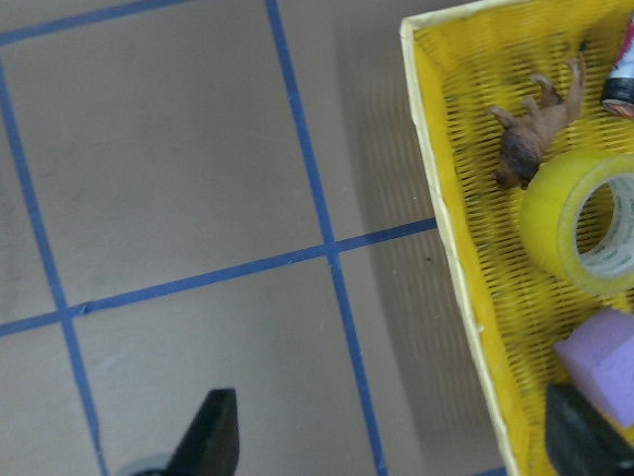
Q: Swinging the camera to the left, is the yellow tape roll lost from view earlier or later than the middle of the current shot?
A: earlier
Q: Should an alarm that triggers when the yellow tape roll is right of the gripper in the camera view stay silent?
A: no
